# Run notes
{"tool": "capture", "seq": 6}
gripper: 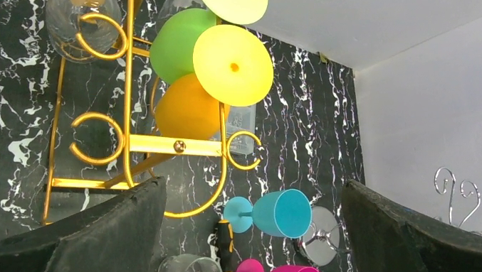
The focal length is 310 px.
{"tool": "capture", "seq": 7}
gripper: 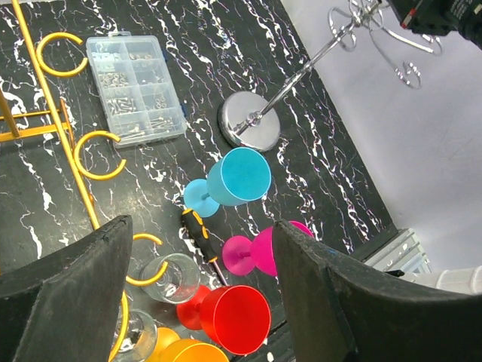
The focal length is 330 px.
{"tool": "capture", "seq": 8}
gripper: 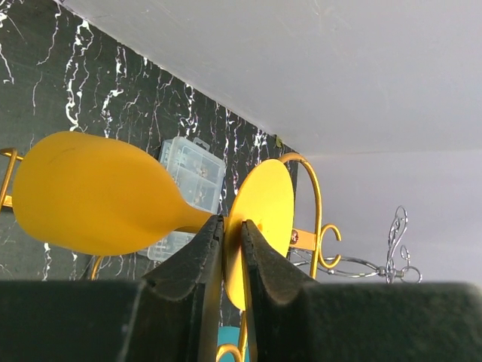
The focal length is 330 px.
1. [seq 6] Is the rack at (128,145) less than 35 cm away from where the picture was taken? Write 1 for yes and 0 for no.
1
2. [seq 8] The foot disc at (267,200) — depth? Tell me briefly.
Roughly 16.1 cm from the viewpoint.
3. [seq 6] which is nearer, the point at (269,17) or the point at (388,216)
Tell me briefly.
The point at (388,216) sits closer.
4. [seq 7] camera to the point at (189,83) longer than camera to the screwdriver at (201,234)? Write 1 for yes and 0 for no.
1
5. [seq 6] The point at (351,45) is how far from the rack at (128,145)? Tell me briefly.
Looks like 81.6 cm.
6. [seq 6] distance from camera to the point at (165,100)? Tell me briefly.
36.5 cm, roughly.
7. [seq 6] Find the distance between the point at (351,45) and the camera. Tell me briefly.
Estimated at 87.8 cm.
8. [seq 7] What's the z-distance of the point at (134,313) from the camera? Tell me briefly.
43.1 cm.
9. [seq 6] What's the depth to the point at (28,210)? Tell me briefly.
About 44.6 cm.
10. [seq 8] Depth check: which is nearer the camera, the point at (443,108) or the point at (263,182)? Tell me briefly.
It's the point at (263,182).
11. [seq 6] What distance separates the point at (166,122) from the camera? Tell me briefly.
The camera is 36.9 cm from the point at (166,122).
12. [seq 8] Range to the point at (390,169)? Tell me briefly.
Roughly 90.6 cm from the viewpoint.
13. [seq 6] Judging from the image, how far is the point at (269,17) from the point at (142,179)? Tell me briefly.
About 48.5 cm, straight-line.
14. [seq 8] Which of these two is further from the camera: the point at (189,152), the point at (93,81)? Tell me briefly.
The point at (189,152) is further.
